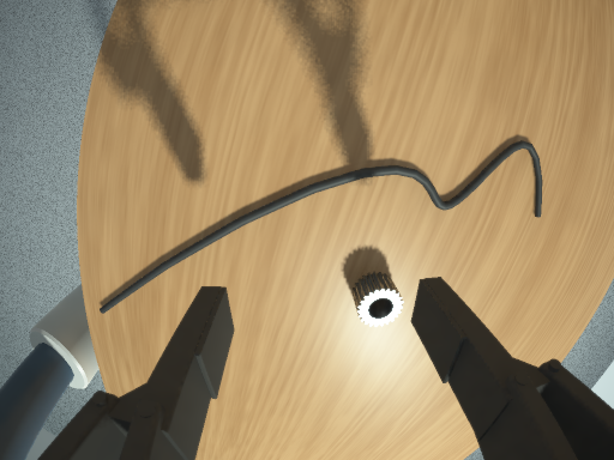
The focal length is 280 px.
Operator: So is the gear at (380, 307) further from the camera than 0.33 meters, would you say?
Robot: No.
Operator: what depth is the spot at (284, 262) at
Use meters. No need to be exact. Just the number.
Robot: 0.17
Operator: The spot at (393, 416) is how far from the gear at (380, 307) (meters)? No need to be exact. Just the number.
Robot: 0.17
Operator: Let me know the depth of the spot at (567, 248). Use meters. No need to be exact. Just the number.
Robot: 0.18
Operator: Tell me how far into the scene the spot at (393, 416) sits, measured from the camera. Use meters. No need to be exact. Just the number.
Robot: 0.24
Operator: From the camera, how far is the spot at (509, 347) (meters)? No need to be exact. Just the number.
Robot: 0.21
Operator: Need the camera-distance difference: the spot at (222, 266) minus the spot at (259, 92). Use meters. No need to be exact. Just the number.
Robot: 0.04
